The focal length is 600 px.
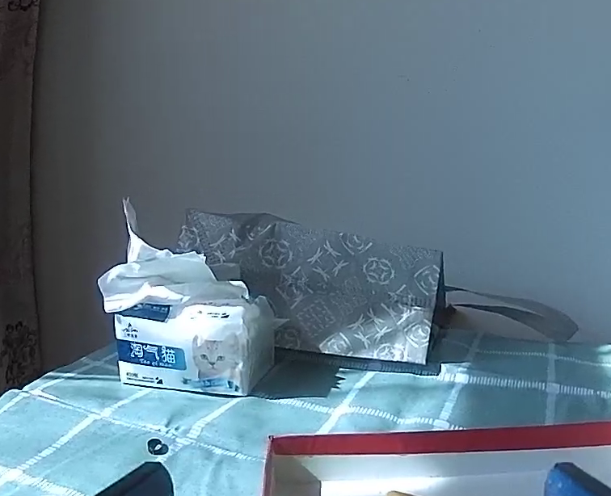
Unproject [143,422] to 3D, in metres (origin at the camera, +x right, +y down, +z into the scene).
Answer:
(-0.135, 0.139, 0.468)

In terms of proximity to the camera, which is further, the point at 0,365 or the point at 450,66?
the point at 0,365

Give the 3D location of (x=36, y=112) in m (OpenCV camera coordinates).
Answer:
(-0.547, -0.286, 1.124)

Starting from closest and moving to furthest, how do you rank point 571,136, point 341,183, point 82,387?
1. point 82,387
2. point 571,136
3. point 341,183

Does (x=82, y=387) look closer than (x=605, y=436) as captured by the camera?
No

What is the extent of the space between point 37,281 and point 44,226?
4.67 inches

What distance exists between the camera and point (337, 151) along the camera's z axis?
36.33 inches

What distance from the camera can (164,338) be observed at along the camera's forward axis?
528 millimetres

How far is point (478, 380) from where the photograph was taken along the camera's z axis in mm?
564

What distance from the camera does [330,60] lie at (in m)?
0.910

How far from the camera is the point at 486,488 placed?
366 mm

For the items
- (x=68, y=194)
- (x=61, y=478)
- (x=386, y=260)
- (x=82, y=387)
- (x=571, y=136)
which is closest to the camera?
(x=61, y=478)

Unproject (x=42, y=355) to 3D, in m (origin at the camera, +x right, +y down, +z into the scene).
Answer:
(-0.571, 0.216, 1.199)

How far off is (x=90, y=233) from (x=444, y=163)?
0.671 metres

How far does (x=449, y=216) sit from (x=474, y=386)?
0.373 m

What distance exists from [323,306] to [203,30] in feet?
1.958

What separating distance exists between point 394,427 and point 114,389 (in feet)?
0.865

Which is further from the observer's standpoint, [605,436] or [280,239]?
[280,239]

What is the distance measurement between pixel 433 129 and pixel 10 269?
0.827 meters

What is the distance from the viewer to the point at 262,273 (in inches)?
24.91

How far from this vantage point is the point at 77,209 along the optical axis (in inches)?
44.00

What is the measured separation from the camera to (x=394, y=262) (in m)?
0.603

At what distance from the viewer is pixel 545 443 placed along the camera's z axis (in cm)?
39.1
